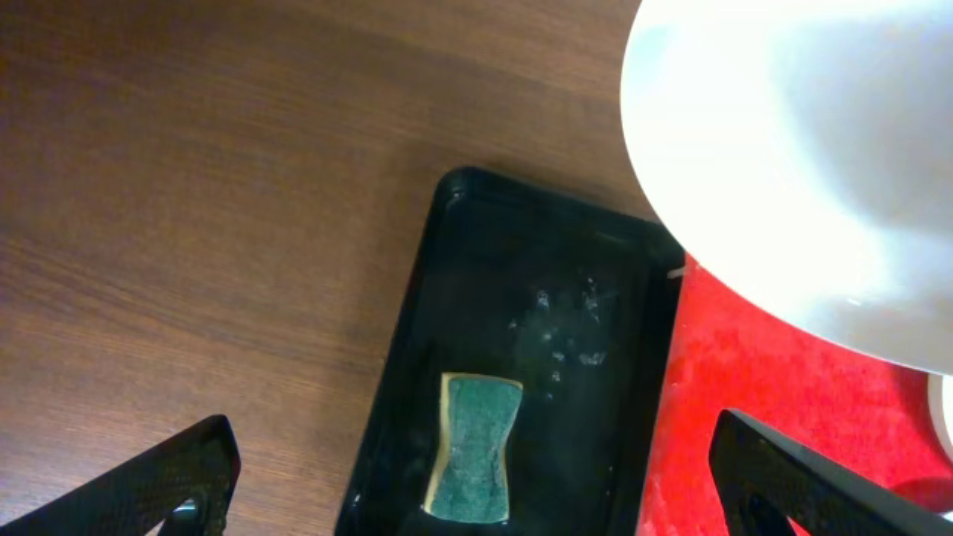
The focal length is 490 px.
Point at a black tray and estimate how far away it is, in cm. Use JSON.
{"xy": [541, 300], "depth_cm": 36.8}
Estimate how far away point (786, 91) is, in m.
0.16
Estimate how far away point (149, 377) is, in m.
0.32
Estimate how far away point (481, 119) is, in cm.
39.3
